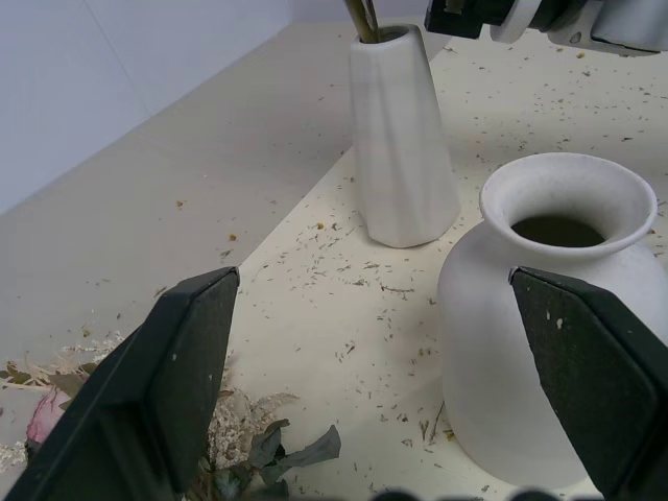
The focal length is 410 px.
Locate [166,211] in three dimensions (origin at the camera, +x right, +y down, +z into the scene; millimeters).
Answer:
(-171, -43, 418)

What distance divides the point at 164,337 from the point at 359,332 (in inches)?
7.92

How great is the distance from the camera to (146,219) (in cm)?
41.5

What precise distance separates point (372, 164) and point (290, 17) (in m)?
0.69

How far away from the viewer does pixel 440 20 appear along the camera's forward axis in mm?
228

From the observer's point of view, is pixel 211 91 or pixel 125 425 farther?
pixel 211 91

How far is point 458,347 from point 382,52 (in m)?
0.16

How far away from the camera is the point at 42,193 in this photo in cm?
51.7

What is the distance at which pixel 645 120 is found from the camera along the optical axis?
34.9 centimetres

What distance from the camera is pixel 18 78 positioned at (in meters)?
0.47

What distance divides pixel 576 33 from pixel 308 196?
9.30 inches

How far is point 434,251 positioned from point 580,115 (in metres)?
0.22

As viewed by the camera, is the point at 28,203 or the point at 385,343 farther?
the point at 28,203

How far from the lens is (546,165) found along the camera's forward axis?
135 mm

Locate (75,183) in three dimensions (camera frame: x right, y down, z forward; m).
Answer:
(-0.328, -0.090, 0.517)

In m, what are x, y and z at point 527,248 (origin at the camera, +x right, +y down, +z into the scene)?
(0.055, -0.001, 0.117)

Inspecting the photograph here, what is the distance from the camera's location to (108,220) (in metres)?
0.43

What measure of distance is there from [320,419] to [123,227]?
304 mm

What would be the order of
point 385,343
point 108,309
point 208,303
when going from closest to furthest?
point 208,303 → point 385,343 → point 108,309

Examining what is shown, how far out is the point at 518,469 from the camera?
17.1 cm

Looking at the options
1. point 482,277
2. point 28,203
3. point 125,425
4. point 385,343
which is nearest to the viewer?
point 125,425

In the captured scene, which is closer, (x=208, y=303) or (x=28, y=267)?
(x=208, y=303)

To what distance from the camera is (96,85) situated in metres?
0.54
